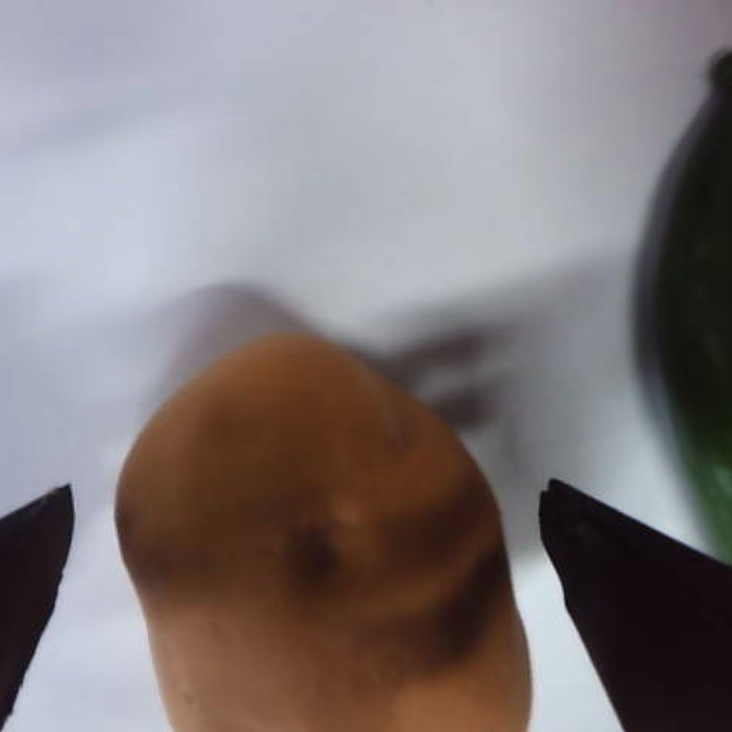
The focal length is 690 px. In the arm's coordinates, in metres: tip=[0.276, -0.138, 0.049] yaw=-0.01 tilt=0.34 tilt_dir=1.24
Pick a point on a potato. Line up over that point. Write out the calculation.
Potato: at (322, 534)
Going straight down, the gripper lands at: (310, 507)
Gap right in the image ≈ -0.001 m
Gap up in the image ≈ 0.005 m, after correcting for the viewing angle (in raw pixels, the point is below the landing spot)
Image right, in the arm's axes = (cos(yaw), sin(yaw)) = (cos(-0.01), sin(-0.01)) = (1.000, -0.010)
Image up, in the arm's axes = (-sin(yaw), cos(yaw)) = (0.010, 1.000)
Move = gap right × image right + gap up × image up = -0.001 × (1.000, -0.010) + 0.005 × (0.010, 1.000) = (-0.001, 0.005) m
Goal = tip + move = (0.276, -0.138) + (-0.001, 0.005) = (0.275, -0.133) m
Distance to move = √((-0.001)² + 0.005²) = 0.005 m
Lined up before moving (within 0.02 m)? 0.005 < 0.02, so yes
